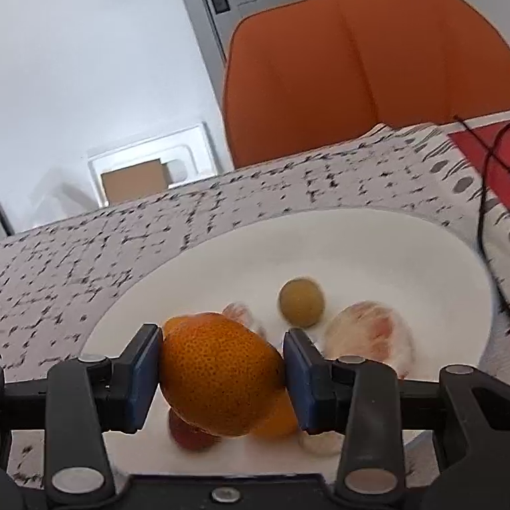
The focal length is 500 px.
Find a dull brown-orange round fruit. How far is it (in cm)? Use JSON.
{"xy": [220, 375], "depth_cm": 11.6}
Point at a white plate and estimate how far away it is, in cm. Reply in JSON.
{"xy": [399, 260], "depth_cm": 26.1}
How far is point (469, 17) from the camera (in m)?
0.677
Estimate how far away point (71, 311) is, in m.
0.367
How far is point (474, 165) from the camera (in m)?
0.367
